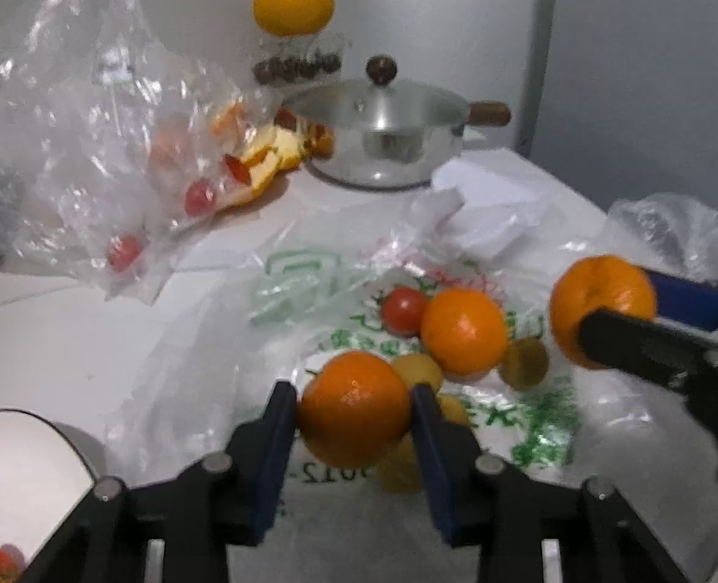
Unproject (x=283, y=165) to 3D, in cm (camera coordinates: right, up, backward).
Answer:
(-6.9, 11.8, -33.1)

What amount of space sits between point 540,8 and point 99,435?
0.955 m

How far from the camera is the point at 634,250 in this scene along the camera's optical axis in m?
0.188

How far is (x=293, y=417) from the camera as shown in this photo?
0.360 ft

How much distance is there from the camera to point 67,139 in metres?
0.183

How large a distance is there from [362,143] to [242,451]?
25.9 centimetres

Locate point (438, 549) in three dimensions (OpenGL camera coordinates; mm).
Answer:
(33, -105, -124)

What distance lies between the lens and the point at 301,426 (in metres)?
0.111

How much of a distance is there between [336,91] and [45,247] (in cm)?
29.3

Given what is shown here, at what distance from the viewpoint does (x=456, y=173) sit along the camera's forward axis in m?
0.180

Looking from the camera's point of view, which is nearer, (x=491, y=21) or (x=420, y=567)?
(x=420, y=567)

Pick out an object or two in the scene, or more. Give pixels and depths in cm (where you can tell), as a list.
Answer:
- white bowl (3, 473)
- clear bag (45, 119)
- red tomato (404, 308): 18.9 cm
- glass jar (298, 63)
- white printed plastic bag (328, 547): 12.5 cm
- steel pot (385, 131): 27.7 cm

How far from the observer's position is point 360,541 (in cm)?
12.7

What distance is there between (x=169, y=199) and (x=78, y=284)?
0.339ft

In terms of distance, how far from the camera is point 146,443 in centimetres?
13.7

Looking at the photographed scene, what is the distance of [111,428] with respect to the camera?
0.132 meters

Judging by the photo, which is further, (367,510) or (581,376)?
(581,376)

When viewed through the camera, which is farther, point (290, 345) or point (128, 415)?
point (290, 345)
